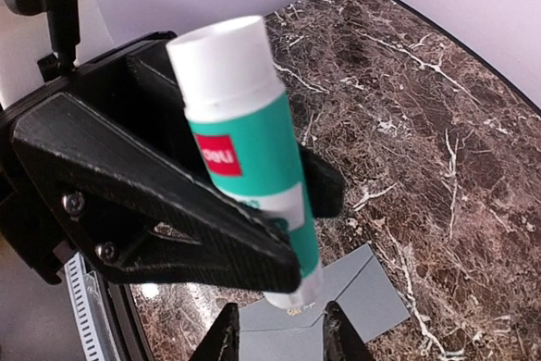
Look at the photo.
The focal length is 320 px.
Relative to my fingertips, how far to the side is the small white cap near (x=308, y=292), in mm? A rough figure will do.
7 to the right
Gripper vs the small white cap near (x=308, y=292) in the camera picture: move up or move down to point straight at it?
up
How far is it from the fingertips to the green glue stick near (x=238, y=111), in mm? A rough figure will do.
72
